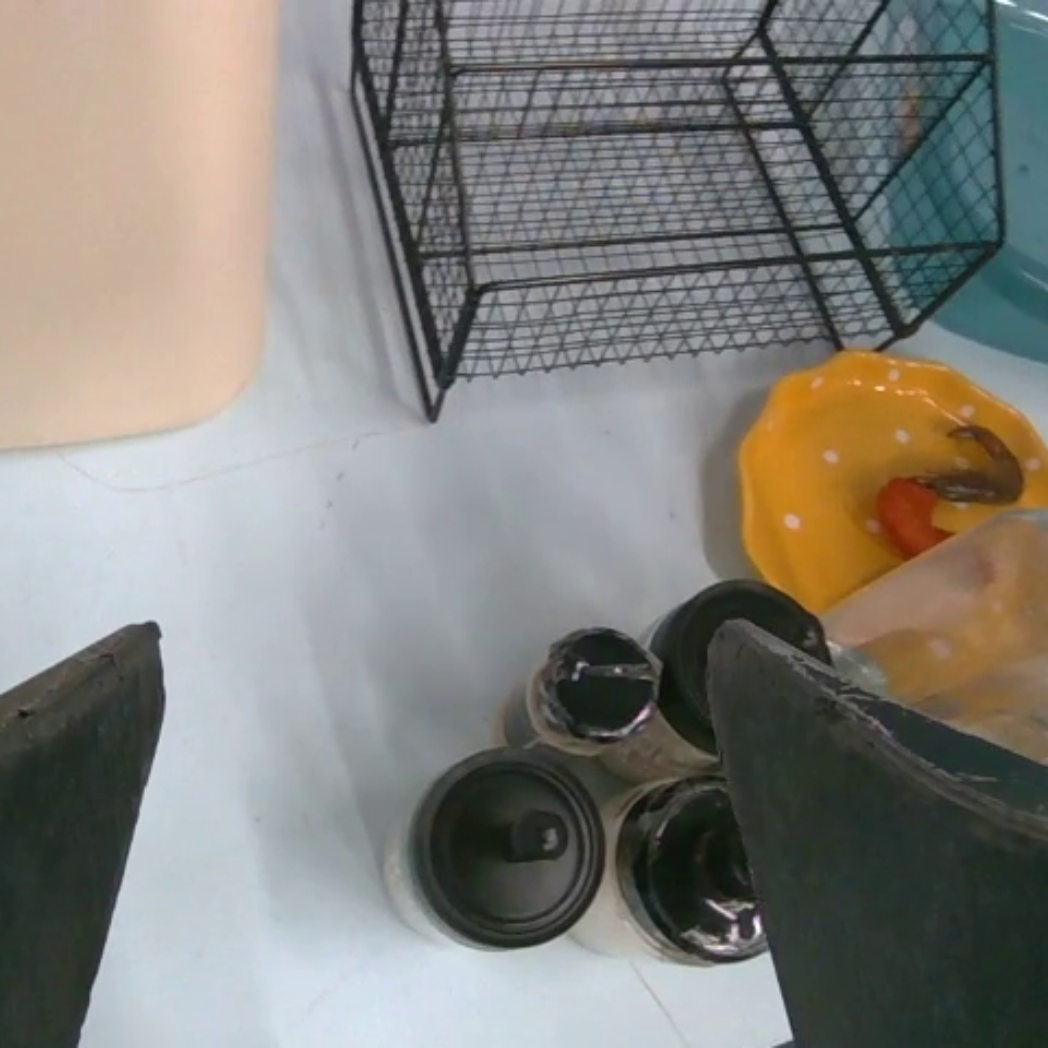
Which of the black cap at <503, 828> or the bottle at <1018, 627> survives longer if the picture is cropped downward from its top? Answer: The black cap.
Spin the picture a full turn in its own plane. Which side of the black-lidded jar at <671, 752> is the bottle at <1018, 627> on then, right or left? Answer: Right.
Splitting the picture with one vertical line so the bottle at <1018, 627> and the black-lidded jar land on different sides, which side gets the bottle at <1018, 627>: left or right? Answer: Right.
